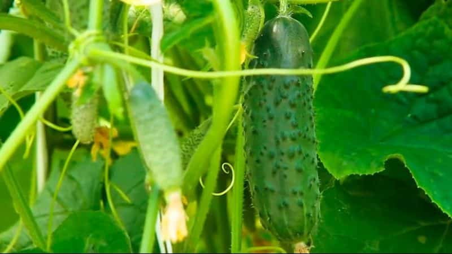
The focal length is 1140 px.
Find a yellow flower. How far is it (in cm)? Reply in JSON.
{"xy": [174, 218], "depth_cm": 51.3}
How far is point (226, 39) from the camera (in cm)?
55.7
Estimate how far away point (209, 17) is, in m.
0.57
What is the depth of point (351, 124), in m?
0.84
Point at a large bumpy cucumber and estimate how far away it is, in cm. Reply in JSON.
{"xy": [282, 134], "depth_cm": 62.2}
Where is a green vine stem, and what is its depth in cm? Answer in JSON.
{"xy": [269, 71], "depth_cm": 57.1}
